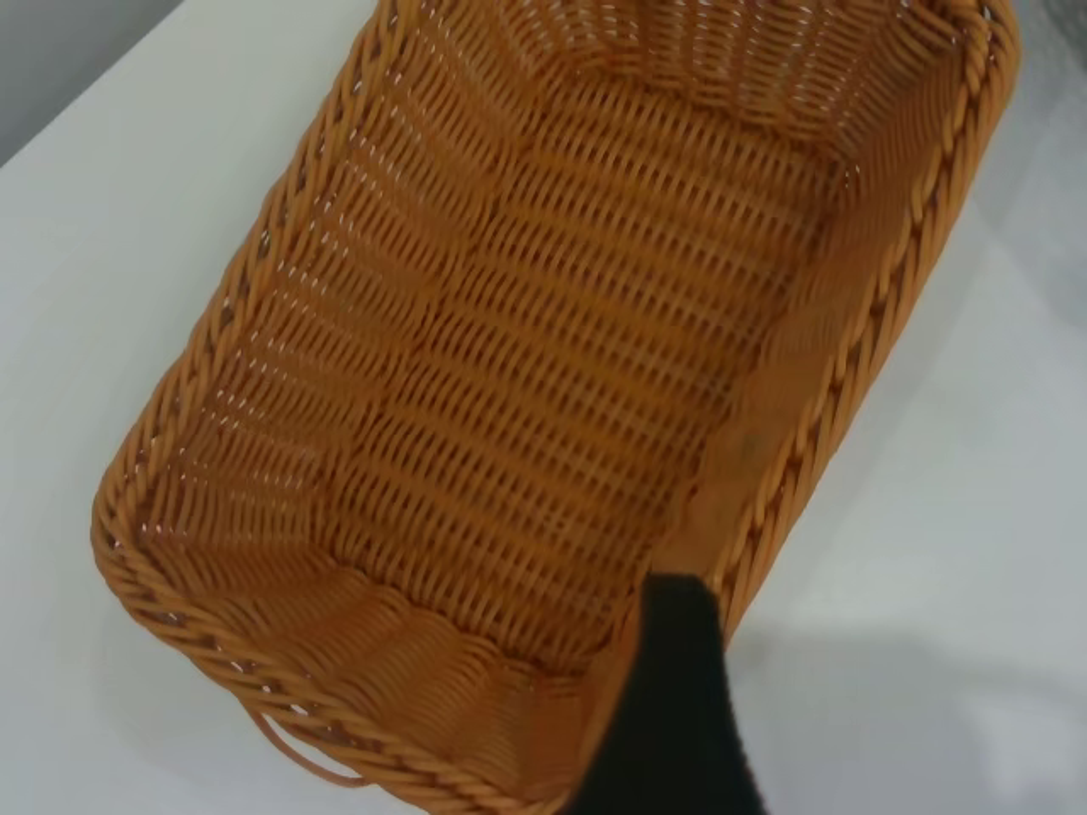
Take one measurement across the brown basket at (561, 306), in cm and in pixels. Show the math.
Real size ≈ 20.5 cm
Edges: (290, 167), (819, 473)
Size in pixels = √((819 - 290)² + (473 - 167)²) = 611 px
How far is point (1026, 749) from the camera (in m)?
0.357
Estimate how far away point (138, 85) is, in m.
0.492
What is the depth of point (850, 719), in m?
0.370
